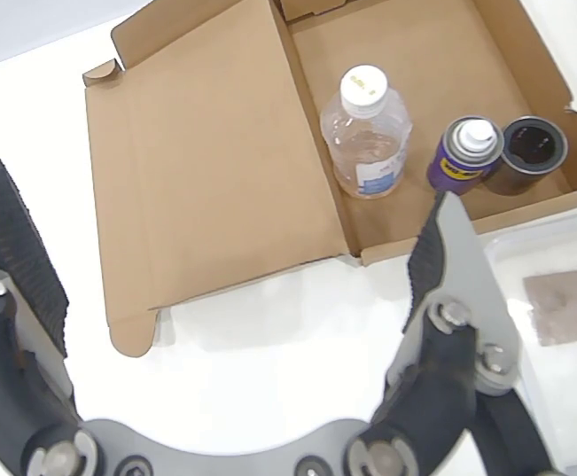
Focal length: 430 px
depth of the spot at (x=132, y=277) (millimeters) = 453
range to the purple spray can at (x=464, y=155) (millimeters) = 338
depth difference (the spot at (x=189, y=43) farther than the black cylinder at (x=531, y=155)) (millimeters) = 98
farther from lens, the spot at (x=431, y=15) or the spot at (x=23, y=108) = spot at (x=23, y=108)
